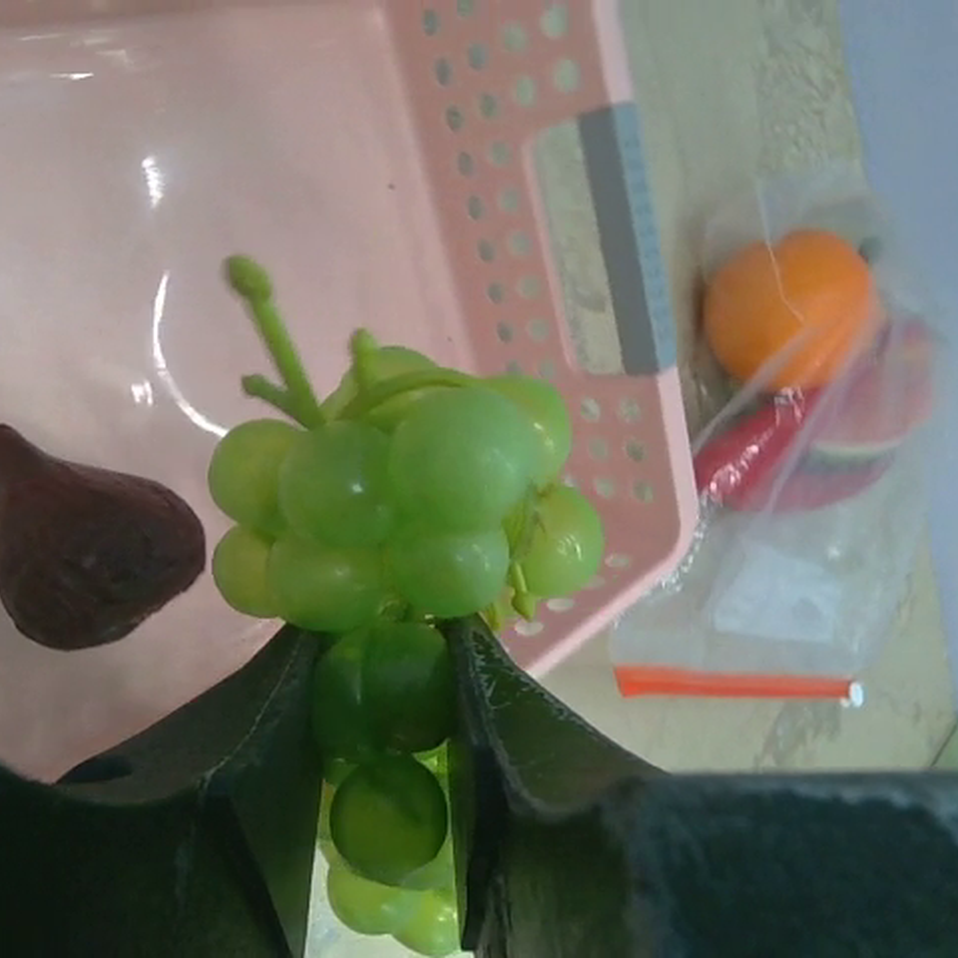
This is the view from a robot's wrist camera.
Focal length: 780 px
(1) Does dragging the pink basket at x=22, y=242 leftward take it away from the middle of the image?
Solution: yes
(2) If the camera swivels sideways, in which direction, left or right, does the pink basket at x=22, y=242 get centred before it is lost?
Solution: left
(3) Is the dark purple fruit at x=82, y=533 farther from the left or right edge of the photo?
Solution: right
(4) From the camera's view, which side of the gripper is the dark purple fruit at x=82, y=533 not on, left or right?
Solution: right
